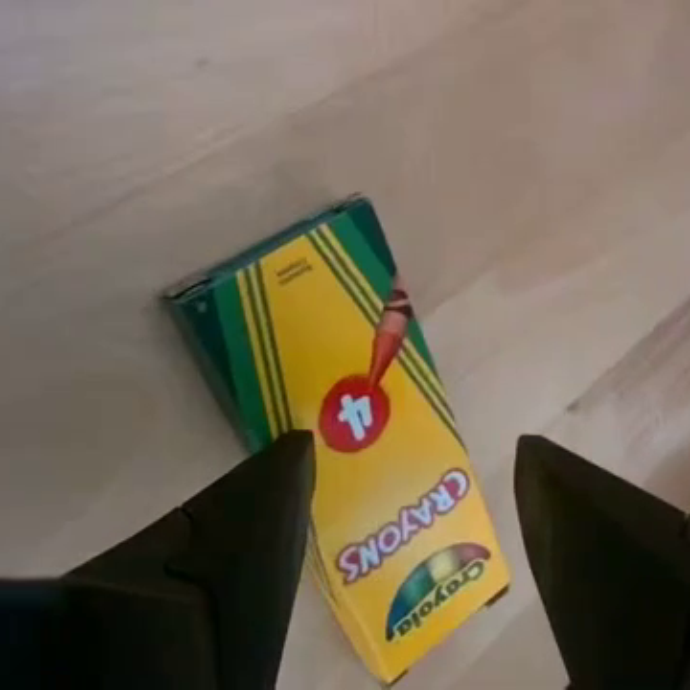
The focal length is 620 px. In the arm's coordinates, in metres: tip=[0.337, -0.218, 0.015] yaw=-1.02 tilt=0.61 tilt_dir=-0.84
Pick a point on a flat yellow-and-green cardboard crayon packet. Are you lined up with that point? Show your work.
Flat yellow-and-green cardboard crayon packet: pixel (347, 432)
Going straight down, the gripper lands at: (366, 437)
Offset right in the picture ≈ -0.004 m
Offset up in the picture ≈ 0.003 m
Picture right, in the arm's axes = (cos(yaw), sin(yaw)) = (cos(-1.02), sin(-1.02)) = (0.523, -0.852)
Picture up, in the arm's axes = (-sin(yaw), cos(yaw)) = (0.852, 0.523)
Move = offset right · picture right + offset up · picture up = -0.004 · (0.523, -0.852) + 0.003 · (0.852, 0.523) = (0.000, 0.005) m
New position = tip + move = (0.337, -0.218) + (0.000, 0.005) = (0.337, -0.213) m
Distance to move = √(0.000² + 0.005²) = 0.005 m
Lined up (within 0.02 m)? 0.005 < 0.02, so yes
